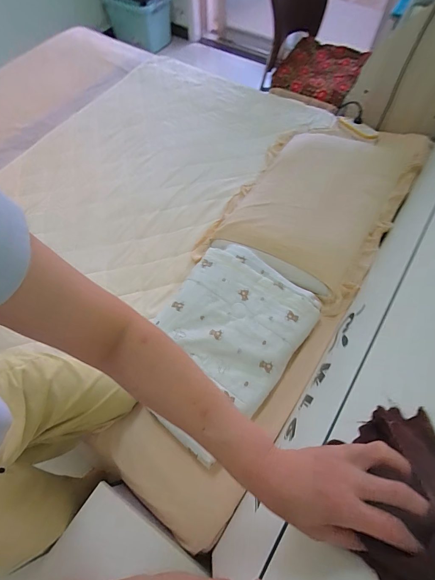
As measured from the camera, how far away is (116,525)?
2.025ft

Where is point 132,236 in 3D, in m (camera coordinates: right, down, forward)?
(-0.299, -0.184, 1.044)

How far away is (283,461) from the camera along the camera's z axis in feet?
0.904

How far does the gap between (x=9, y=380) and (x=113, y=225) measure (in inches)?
26.84

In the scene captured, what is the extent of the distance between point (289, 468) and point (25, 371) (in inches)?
19.37

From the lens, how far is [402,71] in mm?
1155

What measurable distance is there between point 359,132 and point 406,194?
38.0cm

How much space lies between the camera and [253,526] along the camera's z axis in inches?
23.07

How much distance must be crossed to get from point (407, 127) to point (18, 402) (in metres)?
1.643

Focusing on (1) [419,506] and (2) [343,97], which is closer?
(1) [419,506]

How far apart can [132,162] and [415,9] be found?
117.0 cm

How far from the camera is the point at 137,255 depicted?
0.986 meters

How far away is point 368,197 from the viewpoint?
990 millimetres

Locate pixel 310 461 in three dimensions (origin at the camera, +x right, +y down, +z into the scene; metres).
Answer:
(0.089, 0.164, 0.270)

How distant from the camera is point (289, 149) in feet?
3.869

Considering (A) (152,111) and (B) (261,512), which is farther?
(A) (152,111)

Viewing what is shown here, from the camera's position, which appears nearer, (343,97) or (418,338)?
(418,338)

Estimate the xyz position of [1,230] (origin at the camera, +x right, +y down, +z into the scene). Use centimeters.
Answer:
(-15.1, -4.0, 20.8)

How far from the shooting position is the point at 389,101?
1.210 meters

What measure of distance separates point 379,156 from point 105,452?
1.284m

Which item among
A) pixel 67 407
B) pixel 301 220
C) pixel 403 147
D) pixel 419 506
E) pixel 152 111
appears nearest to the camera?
pixel 419 506

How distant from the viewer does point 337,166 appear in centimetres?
107.2

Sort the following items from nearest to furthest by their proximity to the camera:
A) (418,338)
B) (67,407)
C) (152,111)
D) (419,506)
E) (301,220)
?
(419,506) < (67,407) < (418,338) < (301,220) < (152,111)
